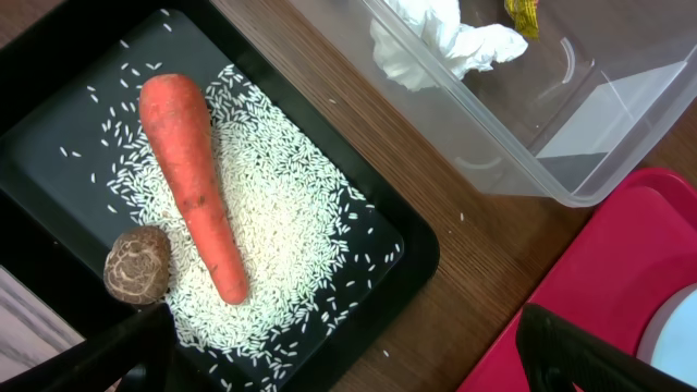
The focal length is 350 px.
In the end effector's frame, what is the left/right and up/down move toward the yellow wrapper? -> 12.7 centimeters to the right, 7.8 centimeters up
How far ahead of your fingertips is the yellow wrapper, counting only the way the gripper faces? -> approximately 22.0 centimeters
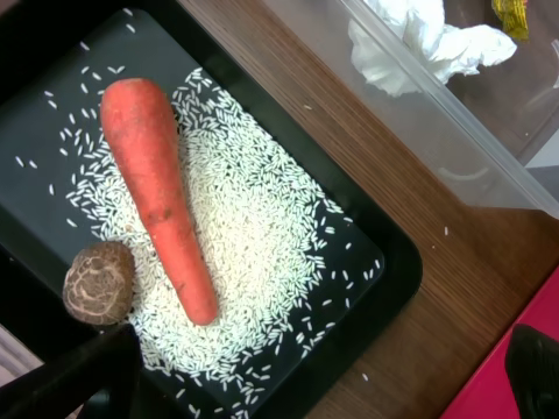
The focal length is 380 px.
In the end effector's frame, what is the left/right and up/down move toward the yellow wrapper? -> 12.8 centimeters to the right, 7.4 centimeters up
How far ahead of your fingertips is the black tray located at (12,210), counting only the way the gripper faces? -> approximately 13.2 centimeters
